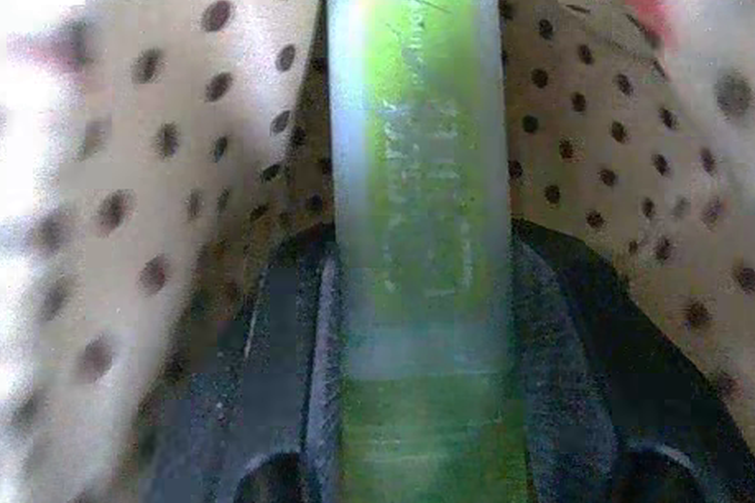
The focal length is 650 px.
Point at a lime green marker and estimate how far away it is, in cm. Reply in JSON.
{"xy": [410, 189], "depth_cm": 8.1}
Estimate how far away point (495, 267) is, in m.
0.08
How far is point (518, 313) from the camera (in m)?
0.09
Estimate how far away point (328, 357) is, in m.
0.07
